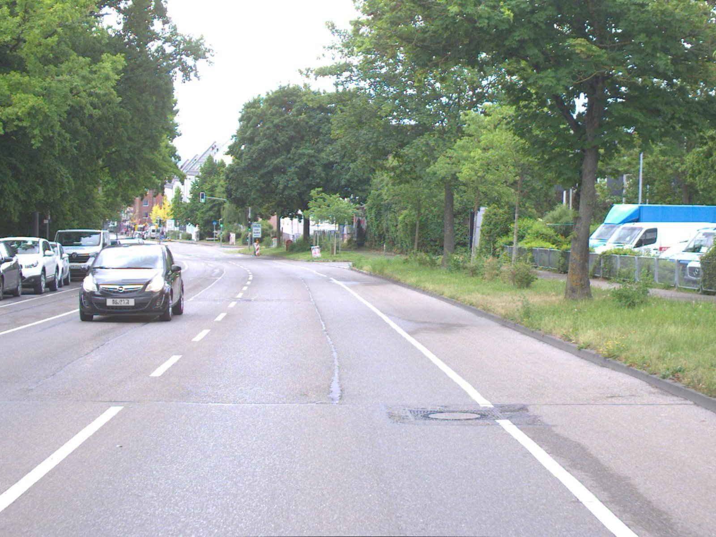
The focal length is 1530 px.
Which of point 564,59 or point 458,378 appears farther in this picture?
point 564,59

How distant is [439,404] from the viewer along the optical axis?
1456 cm

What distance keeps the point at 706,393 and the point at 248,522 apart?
7371 millimetres

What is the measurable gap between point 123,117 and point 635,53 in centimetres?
3839

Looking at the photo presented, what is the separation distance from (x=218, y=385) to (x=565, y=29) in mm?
15733

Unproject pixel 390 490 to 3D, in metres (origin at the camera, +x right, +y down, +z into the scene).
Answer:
(0.21, 1.38, 9.62)

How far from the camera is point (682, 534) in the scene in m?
8.28

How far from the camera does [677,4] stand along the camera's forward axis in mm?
26436

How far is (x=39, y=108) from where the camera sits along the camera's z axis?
158 feet

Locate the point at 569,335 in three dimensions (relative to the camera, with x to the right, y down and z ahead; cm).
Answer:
(315, 98, 2280)

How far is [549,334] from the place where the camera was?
23.9 metres

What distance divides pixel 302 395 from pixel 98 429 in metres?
3.26

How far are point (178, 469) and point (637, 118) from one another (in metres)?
19.9

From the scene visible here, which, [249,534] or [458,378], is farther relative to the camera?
[458,378]

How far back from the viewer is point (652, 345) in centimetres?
1821

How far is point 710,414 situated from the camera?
13.8m

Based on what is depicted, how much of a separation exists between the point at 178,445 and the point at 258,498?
2340 millimetres

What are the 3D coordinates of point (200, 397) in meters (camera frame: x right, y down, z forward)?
(-1.52, 1.23, 14.80)

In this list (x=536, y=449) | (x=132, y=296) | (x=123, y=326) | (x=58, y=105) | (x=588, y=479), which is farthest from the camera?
(x=58, y=105)

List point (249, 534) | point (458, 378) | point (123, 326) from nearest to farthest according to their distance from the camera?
point (249, 534), point (458, 378), point (123, 326)

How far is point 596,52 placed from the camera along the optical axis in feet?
89.0

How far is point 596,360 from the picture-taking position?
19893mm

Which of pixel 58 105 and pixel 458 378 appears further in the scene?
pixel 58 105
